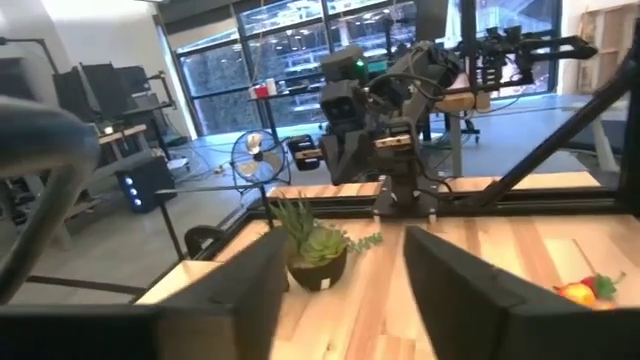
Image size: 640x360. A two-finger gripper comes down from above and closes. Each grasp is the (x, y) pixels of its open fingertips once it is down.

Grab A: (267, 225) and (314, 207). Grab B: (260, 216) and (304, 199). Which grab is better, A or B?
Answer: A

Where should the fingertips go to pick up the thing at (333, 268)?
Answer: [[286, 233], [313, 207]]

